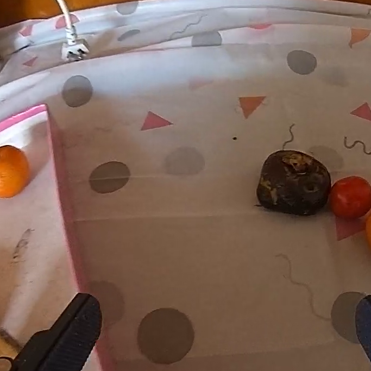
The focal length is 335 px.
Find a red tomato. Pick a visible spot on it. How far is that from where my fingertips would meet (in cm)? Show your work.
Where the fingertips would meet: pixel (227, 288), depth ≈ 13.1 cm
Red tomato: pixel (350, 196), depth ≈ 19.8 cm
Ahead = object depth − fingertip depth = 19.8 − 13.1 = 6.7 cm
Right of the fingertips ≈ 7.7 cm
Down from the fingertips ≈ -3.7 cm
Total distance = √(ahead² + right² + down²) = √(6.7² + 7.7² + (-3.7)²) = 10.9 cm
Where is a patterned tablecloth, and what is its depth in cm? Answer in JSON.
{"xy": [208, 235], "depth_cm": 20.4}
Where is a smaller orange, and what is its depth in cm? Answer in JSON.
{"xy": [5, 170], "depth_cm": 20.1}
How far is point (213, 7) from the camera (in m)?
0.381
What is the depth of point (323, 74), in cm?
31.1
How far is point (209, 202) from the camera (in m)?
0.220
